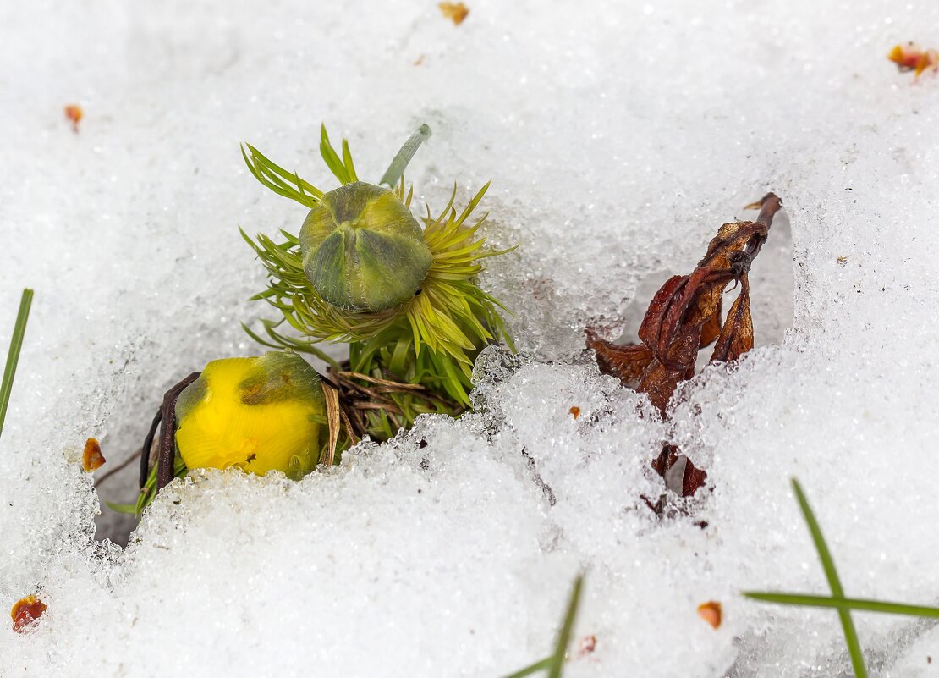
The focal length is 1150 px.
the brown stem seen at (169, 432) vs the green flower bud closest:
green flower bud
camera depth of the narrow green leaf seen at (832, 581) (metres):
0.159
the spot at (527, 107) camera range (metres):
0.218
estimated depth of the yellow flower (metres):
0.187
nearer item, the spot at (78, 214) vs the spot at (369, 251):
spot at (369, 251)
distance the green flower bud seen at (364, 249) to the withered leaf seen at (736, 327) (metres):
0.064
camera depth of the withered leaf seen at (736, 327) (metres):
0.189
